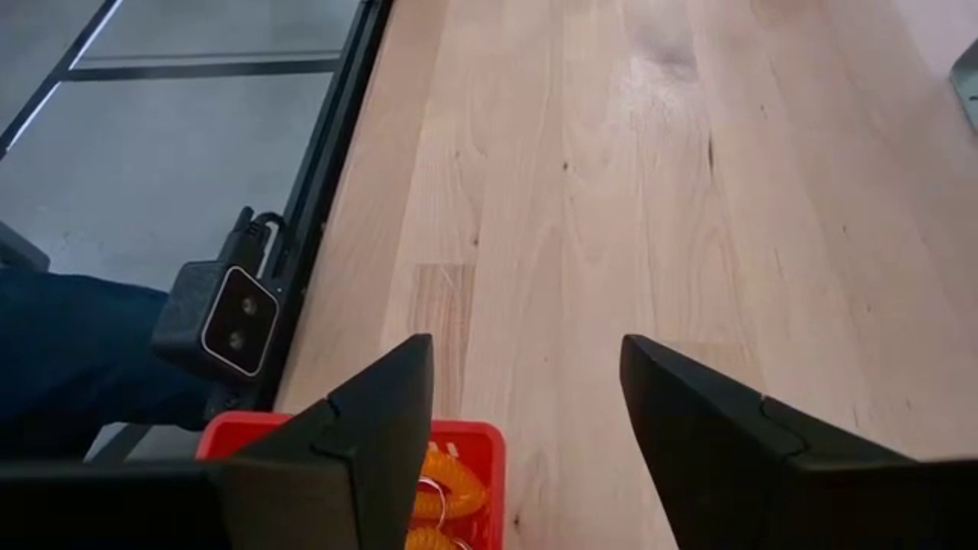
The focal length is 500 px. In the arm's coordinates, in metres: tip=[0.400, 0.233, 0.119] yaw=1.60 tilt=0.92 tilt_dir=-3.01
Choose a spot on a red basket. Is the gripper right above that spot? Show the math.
Red basket: at (469, 440)
Spot straight below the gripper: (547, 467)
Gap right in the picture ≈ -0.027 m
Gap up in the picture ≈ 0.001 m
Picture right, in the arm's axes = (cos(yaw), sin(yaw)) = (cos(1.60), sin(1.60)) = (-0.029, 1.000)
Picture up, in the arm's axes = (-sin(yaw), cos(yaw)) = (-1.000, -0.029)
Move = gap right × picture right + gap up × picture up = -0.027 × (-0.029, 1.000) + 0.001 × (-1.000, -0.029) = (0.000, -0.027) m
New position = tip + move = (0.400, 0.233) + (0.000, -0.027) = (0.400, 0.206) m
Length of the move = √(0.000² + (-0.027)²) = 0.027 m
Lined up (within 0.02 m)? 0.027 ≥ 0.02, so no
